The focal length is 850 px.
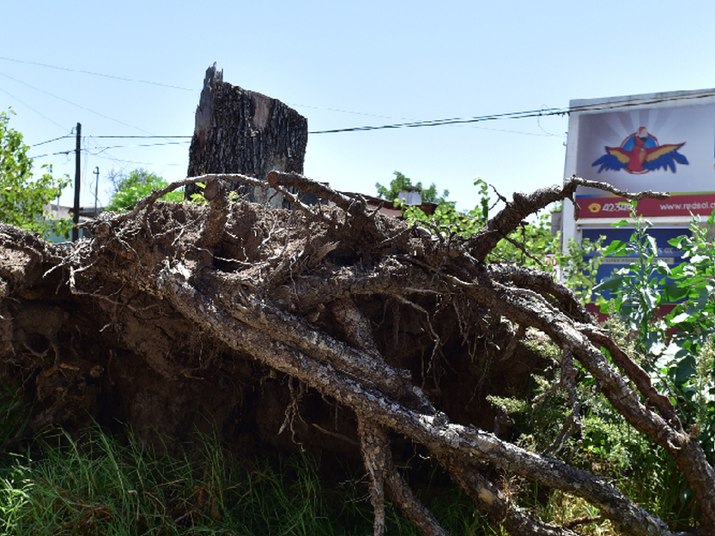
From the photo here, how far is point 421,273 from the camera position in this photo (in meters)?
4.12

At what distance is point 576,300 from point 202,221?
193 cm

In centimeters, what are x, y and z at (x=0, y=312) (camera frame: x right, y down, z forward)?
(-183, 23, 428)

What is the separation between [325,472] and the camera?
457 cm

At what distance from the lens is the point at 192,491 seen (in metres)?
4.08

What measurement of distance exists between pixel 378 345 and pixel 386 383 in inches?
27.9

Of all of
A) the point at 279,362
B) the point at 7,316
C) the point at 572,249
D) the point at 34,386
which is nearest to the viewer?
the point at 279,362

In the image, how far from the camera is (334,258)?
415 centimetres

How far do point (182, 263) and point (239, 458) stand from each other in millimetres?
1262

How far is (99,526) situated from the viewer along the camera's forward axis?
3908 mm

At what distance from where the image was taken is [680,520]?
421 cm

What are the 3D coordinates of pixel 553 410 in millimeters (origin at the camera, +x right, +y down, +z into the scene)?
(1011, 740, 4363)

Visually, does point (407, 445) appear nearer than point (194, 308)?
No

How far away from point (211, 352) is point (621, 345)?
6.75 ft

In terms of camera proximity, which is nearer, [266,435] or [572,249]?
[266,435]

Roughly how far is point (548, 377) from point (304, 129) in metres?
2.75

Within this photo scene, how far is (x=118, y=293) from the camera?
4.36 metres

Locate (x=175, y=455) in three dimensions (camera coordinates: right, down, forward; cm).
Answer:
(-98, 101, 444)

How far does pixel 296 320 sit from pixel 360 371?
36 cm

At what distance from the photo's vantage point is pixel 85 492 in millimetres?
4056

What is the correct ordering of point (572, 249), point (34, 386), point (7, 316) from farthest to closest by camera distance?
point (572, 249), point (34, 386), point (7, 316)

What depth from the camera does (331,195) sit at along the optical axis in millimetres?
4003

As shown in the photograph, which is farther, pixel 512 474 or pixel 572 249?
pixel 572 249
